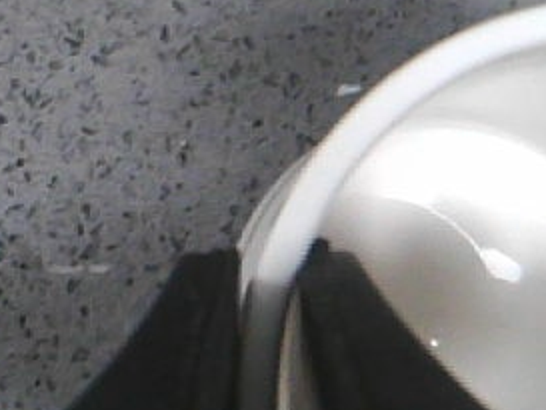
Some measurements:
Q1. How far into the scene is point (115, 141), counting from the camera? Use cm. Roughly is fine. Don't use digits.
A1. Nineteen centimetres.

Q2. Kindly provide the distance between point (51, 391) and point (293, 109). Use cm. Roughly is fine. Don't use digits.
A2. Seven centimetres.

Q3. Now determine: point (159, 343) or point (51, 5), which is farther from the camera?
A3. Point (51, 5).

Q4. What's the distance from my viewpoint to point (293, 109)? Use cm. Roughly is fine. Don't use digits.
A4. Twenty centimetres.

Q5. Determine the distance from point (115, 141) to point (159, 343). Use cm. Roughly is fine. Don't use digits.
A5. Ten centimetres.

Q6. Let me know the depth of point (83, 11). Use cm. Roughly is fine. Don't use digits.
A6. Nineteen centimetres.

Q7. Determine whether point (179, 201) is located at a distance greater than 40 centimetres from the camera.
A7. No.

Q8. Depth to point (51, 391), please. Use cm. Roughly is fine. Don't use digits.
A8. Nineteen centimetres.

